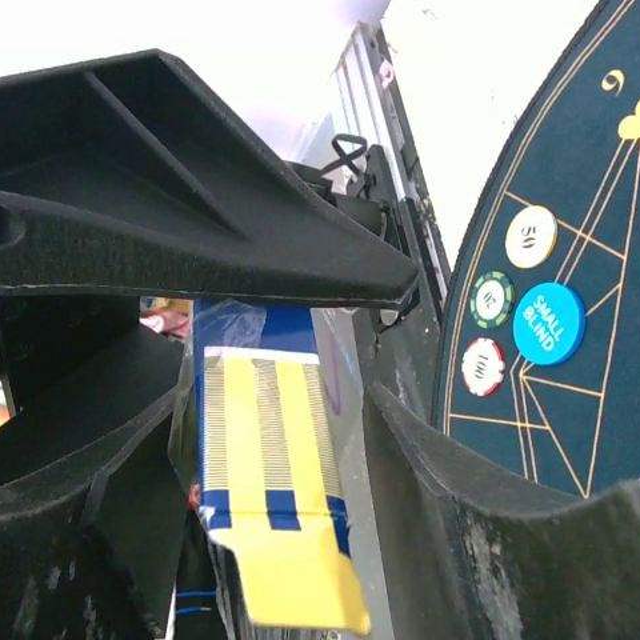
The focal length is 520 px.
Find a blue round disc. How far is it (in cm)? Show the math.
Pixel: (550, 323)
Edges: (549, 283), (549, 364)
Size in the image = 364 - 283 = 81 px
Actual size ≈ 5.0 cm
Distance = focal length × actual size / size in the image = 520 × 5.0 / 81 = 32.1 cm
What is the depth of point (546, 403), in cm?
31.6
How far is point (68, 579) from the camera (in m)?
0.07
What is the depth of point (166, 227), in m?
0.11
